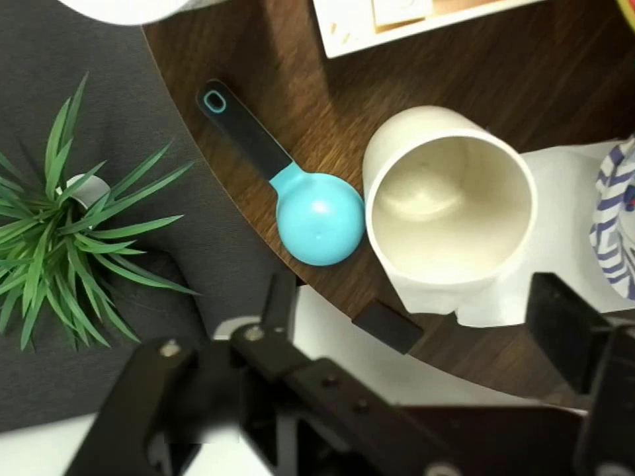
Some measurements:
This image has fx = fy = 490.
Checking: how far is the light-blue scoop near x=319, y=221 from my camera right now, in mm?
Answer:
roughly 309 millimetres
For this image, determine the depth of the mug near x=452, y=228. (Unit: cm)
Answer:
roughly 30.4 centimetres
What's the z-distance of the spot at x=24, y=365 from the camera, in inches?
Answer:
roughly 38.1 inches
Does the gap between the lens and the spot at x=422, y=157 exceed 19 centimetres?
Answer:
yep
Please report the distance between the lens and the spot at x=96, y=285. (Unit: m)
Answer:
roughly 0.841 metres
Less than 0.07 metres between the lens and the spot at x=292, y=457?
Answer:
nope
